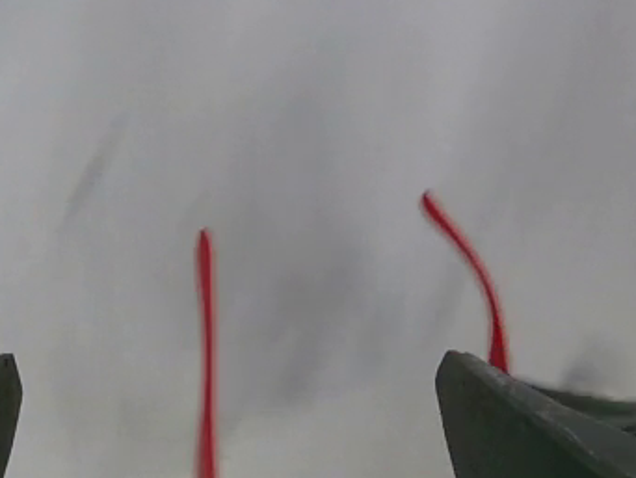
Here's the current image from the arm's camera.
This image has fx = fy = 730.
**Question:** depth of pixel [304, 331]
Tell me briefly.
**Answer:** The camera's distance to pixel [304, 331] comes out to 38.5 centimetres.

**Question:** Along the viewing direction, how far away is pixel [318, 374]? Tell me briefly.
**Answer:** The distance between the lens and pixel [318, 374] is 38.8 centimetres.

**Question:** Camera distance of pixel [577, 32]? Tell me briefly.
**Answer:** Pixel [577, 32] is at a depth of 49.0 centimetres.

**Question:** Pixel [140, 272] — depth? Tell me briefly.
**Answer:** The picture puts pixel [140, 272] at a depth of 34.0 centimetres.

